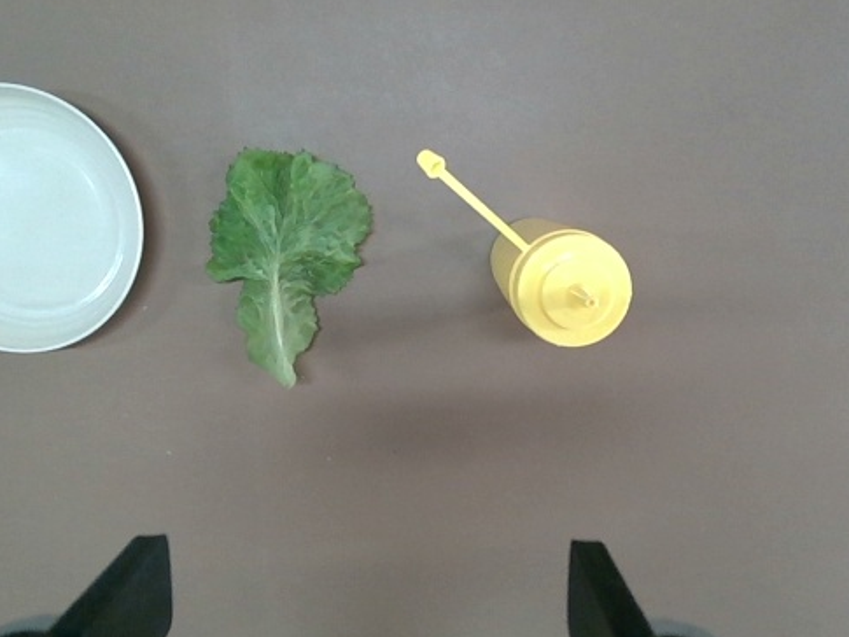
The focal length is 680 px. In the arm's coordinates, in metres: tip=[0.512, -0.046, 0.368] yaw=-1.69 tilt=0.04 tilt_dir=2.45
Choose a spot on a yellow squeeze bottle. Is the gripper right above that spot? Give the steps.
Yellow squeeze bottle: pixel (562, 277)
Going straight down, the gripper lands at: (413, 314)
Error right in the picture ~ 0.082 m
Error up in the picture ~ 0.046 m
Picture right, in the arm's axes = (cos(yaw), sin(yaw)) = (cos(-1.69), sin(-1.69)) = (-0.119, -0.993)
Picture up, in the arm's axes = (-sin(yaw), cos(yaw)) = (0.993, -0.119)
Move = error right * picture right + error up * picture up = 0.082 * (-0.119, -0.993) + 0.046 * (0.993, -0.119) = (0.036, -0.087) m
New position = tip + move = (0.512, -0.046) + (0.036, -0.087) = (0.548, -0.133) m
Distance to move = sqrt(0.036**2 + (-0.087)**2) = 0.094 m
Lined up (within 0.02 m)? 0.094 >= 0.02, so no
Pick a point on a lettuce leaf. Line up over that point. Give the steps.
Lettuce leaf: pixel (289, 224)
Going straight down, the gripper lands at: (413, 314)
Error right in the picture ~ -0.091 m
Error up in the picture ~ 0.072 m
Picture right, in the arm's axes = (cos(yaw), sin(yaw)) = (cos(-1.69), sin(-1.69)) = (-0.119, -0.993)
Picture up, in the arm's axes = (-sin(yaw), cos(yaw)) = (0.993, -0.119)
Move = error right * picture right + error up * picture up = -0.091 * (-0.119, -0.993) + 0.072 * (0.993, -0.119) = (0.082, 0.082) m
New position = tip + move = (0.512, -0.046) + (0.082, 0.082) = (0.594, 0.036) m
Distance to move = sqrt(0.082**2 + 0.082**2) = 0.116 m
Lined up to begin with (within 0.02 m)? 0.116 >= 0.02, so no
